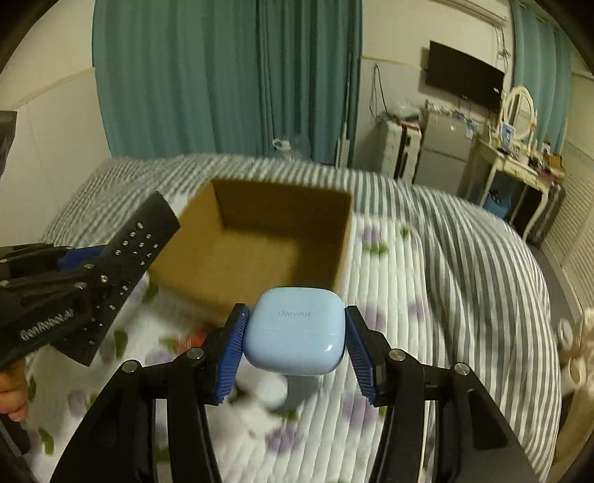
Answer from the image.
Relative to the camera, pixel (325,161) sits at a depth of 218.8 centimetres.
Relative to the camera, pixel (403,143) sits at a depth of 142.5 centimetres.
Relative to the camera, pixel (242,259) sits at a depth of 36.4 centimetres.
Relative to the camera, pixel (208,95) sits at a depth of 123.8 centimetres.
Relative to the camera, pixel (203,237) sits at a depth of 34.4 centimetres.
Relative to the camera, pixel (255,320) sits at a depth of 9.5 centimetres.
